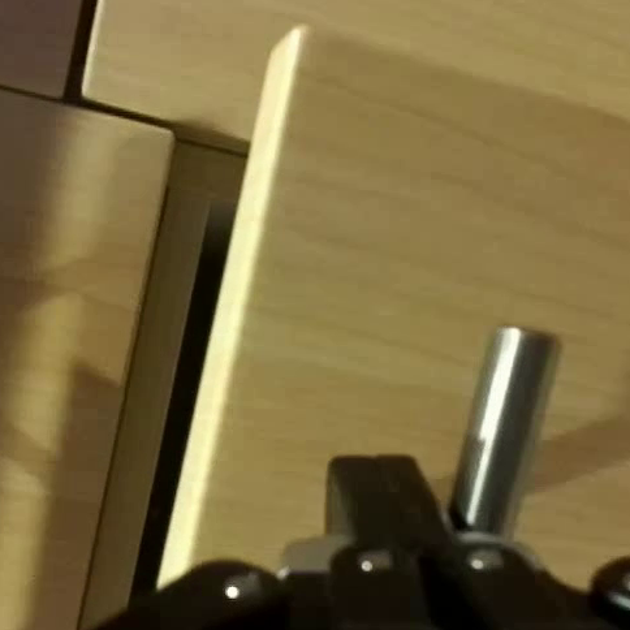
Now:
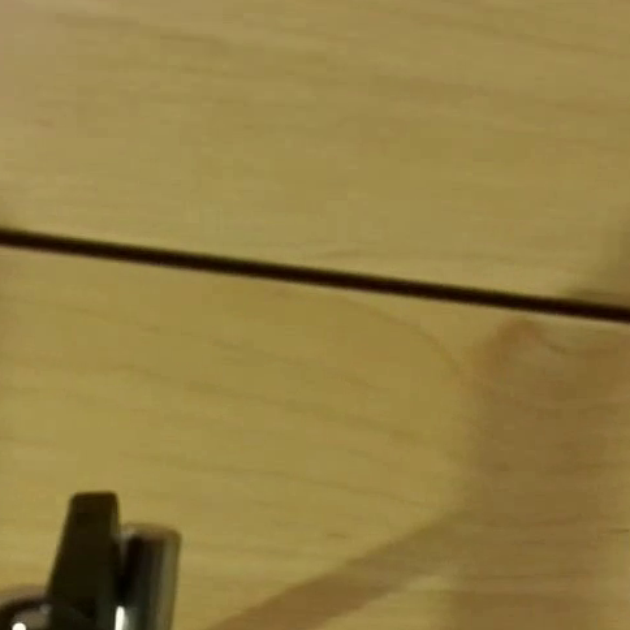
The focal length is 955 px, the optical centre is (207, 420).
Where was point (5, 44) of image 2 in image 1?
[236, 25]
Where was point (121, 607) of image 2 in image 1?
on the gripper
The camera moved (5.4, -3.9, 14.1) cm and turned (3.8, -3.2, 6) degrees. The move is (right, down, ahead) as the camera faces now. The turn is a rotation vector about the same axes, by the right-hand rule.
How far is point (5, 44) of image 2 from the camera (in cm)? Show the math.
In image 1: (236, 25)
Lens distortion: small
With the camera's turn undone = (236, 25) rotated by (-3.8, 3.2, -6) degrees = (251, 93)
Shift in x = 251 − 5 = 246 px
Pixels from centre = 251 − 207 = 44 px
Depth = (focal length × move right − pixels from centre × move ahead) / shift = (955 × 5.4 − 44 × 14.1) / 246 = (5157 − 620.4) / 246 = 4536.6 / 246 = 18.4 cm
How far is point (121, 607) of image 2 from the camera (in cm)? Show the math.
In image 1: it moves with the camera, so can't triangulate
Estimated depth ≈ 14.7 cm
